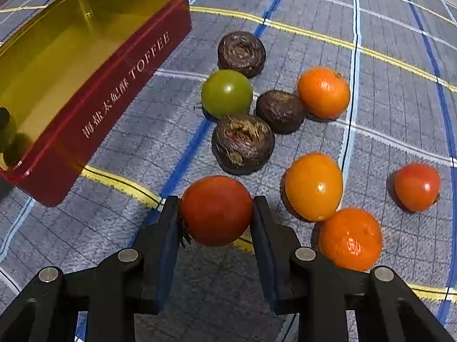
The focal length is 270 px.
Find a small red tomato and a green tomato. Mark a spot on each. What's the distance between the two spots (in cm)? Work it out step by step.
Small red tomato: at (416, 182), depth: about 13.3 cm
Green tomato: at (227, 92), depth: about 17.6 cm
Gap across the image: about 13.3 cm
Depth gap = 17.6 - 13.3 = 4.3 cm
Total distance = sqrt(gap across the image^2 + depth gap^2) = sqrt(13.3^2 + 4.3^2) = 14.0 cm
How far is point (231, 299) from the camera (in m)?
0.128
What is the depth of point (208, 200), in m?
0.102
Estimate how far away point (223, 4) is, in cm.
30.3
